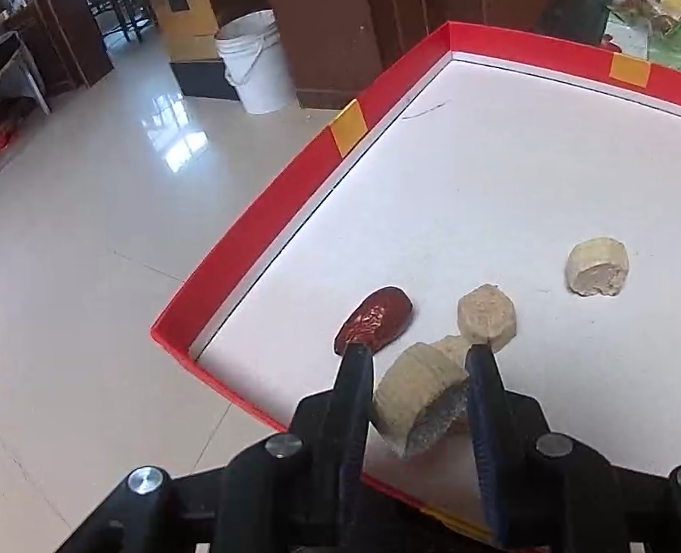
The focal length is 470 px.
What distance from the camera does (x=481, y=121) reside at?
0.780 ft

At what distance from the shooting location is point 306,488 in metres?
0.08

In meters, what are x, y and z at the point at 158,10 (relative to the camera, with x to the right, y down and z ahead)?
(-0.910, -1.207, 1.828)

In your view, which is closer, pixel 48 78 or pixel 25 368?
pixel 25 368

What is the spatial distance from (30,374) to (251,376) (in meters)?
1.51

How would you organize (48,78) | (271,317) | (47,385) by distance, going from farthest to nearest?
(48,78)
(47,385)
(271,317)

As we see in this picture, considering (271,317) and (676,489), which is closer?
(676,489)

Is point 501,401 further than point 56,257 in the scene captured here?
No

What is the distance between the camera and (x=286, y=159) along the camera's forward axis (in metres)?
1.59

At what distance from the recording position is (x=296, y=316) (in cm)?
18.8

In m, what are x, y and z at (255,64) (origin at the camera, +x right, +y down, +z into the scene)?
(-0.354, -0.810, 1.675)

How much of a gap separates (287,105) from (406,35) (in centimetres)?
62.4

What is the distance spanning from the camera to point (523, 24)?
1.22 meters

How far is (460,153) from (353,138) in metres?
0.06

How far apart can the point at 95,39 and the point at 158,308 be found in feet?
8.87

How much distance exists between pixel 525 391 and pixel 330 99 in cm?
169.6

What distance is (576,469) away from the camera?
0.223ft

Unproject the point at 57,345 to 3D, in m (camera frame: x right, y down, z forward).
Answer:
(-0.934, 0.238, 1.319)

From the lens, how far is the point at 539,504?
0.07 metres

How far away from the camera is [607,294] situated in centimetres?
15.9

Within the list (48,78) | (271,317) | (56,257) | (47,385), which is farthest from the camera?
(48,78)

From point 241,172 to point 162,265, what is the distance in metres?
0.44

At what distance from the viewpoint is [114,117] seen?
2328 millimetres
